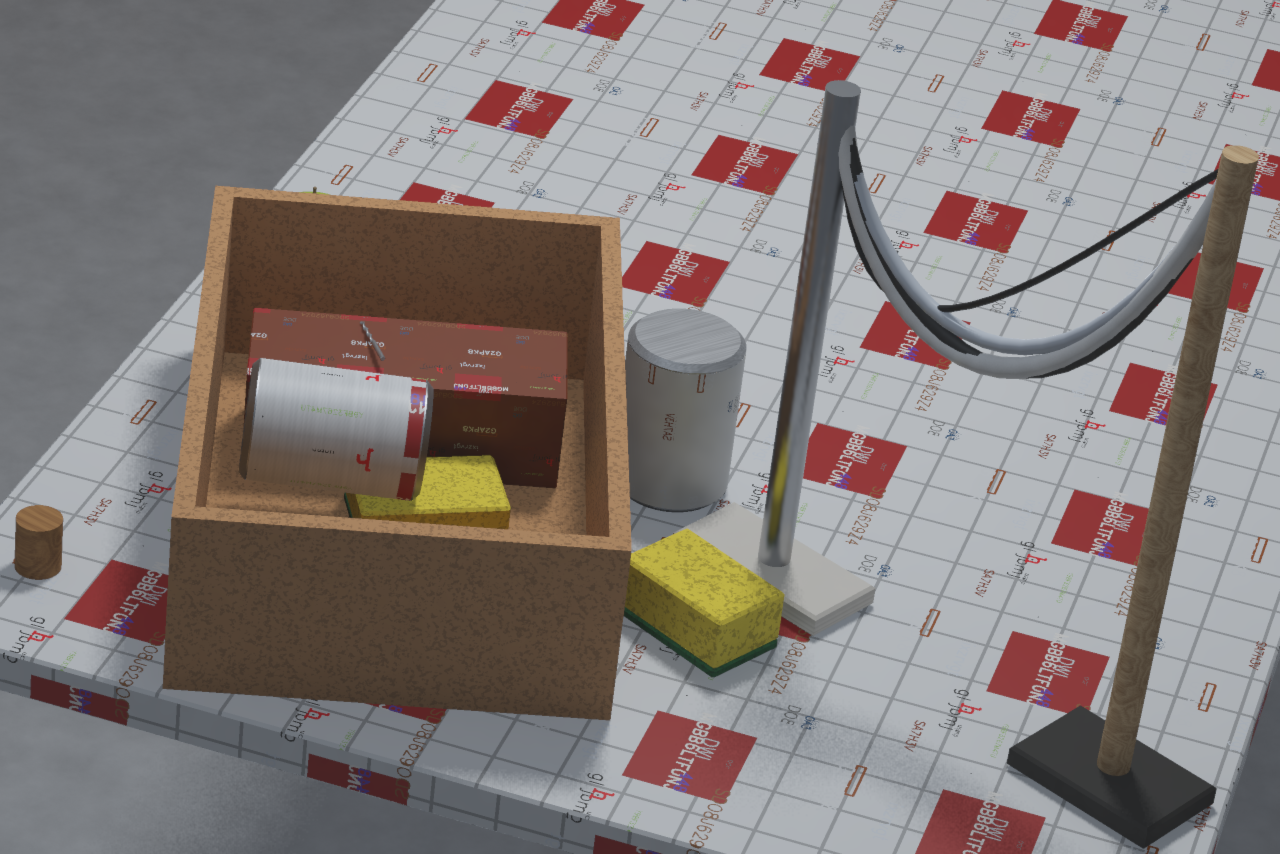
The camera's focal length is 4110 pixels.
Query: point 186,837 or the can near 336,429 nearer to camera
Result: can near 336,429
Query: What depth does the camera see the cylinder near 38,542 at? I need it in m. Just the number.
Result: 2.44
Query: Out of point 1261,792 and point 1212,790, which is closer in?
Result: point 1212,790
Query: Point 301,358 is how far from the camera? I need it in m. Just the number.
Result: 2.55
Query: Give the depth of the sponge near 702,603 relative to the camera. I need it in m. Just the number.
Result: 2.43
